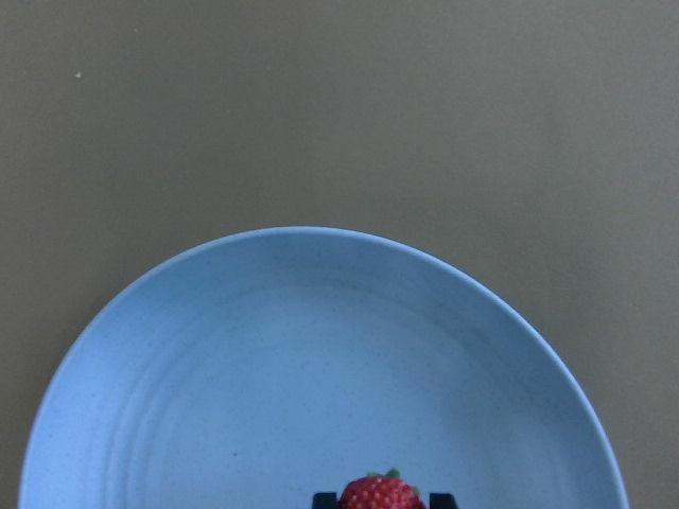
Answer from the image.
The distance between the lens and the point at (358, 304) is 20.2 centimetres.
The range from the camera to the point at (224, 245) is 18.6 centimetres.
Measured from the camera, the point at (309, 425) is 20.4 centimetres away.
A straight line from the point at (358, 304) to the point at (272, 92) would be 10.1 centimetres long.
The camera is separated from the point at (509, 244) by 19.9 centimetres.
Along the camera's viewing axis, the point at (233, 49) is 22.2 centimetres out.
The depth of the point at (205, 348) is 20.9 centimetres.
